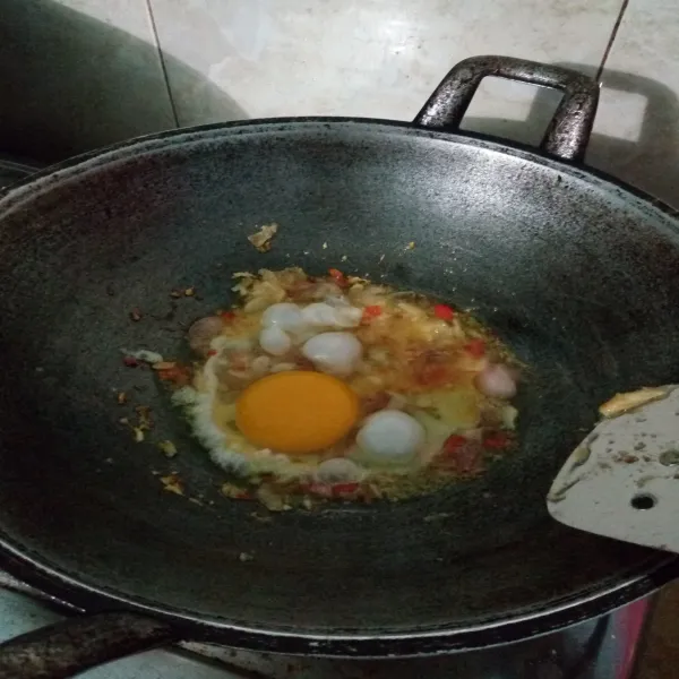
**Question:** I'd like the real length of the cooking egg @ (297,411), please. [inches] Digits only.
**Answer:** 1.8

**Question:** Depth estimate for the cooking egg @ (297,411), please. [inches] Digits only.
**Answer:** 17.2

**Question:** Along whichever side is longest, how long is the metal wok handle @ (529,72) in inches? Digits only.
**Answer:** 2.4

